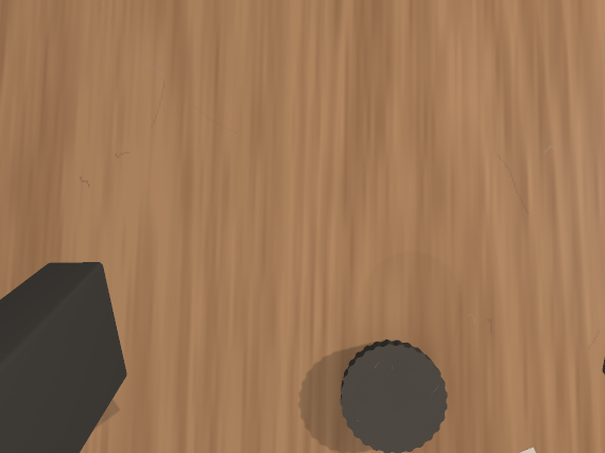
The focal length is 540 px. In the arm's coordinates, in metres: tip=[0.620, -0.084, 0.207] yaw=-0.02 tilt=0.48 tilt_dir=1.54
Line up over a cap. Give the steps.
Cap: pixel (393, 397)
Where the gripper would land: (357, 294)
Gap right in the picture ≈ 0.013 m
Gap up in the picture ≈ -0.038 m
Picture right, in the arm's axes = (cos(yaw), sin(yaw)) = (cos(-0.02), sin(-0.02)) = (1.000, -0.020)
Picture up, in the arm's axes = (-sin(yaw), cos(yaw)) = (0.020, 1.000)
Move = gap right × picture right + gap up × picture up = 0.013 × (1.000, -0.020) + (-0.038) × (0.020, 1.000) = (0.012, -0.038) m
Target = tip + move = (0.620, -0.084) + (0.012, -0.038) = (0.632, -0.122) m
Distance to move = √(0.012² + (-0.038)²) = 0.040 m
Already lined up (within 0.02 m)? 0.040 ≥ 0.02, so no
